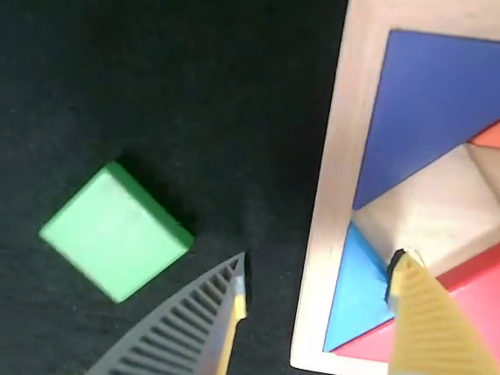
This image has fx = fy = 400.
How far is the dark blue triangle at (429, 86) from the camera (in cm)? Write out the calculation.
Actual span ≈ 3.5 cm
Opposite edges: (394, 30), (464, 141)
Span in the image = √((464 - 394)² + (141 - 30)²) = 131 px
Distance from the camera = focal length · actual span / span in the image = 400 · 3.5 / 131 = 10.7 cm
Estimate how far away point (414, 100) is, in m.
0.104
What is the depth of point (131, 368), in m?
0.081
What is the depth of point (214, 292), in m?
0.106
